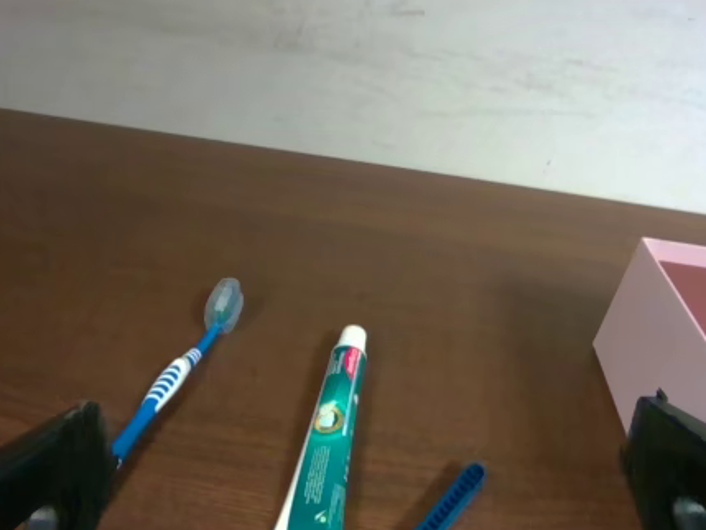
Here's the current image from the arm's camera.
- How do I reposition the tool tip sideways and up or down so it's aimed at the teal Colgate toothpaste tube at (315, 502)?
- Left: 2.7cm, down: 14.5cm.
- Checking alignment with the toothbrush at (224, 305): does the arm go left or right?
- Left.
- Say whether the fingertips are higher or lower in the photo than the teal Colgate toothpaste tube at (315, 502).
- Higher.
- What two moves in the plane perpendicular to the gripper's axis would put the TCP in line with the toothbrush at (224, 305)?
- Left: 9.7cm, down: 12.0cm.
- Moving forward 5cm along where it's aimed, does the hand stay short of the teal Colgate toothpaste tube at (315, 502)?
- Yes.
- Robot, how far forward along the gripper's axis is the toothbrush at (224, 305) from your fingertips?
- Around 22.3cm.
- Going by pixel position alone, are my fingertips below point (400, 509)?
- No.
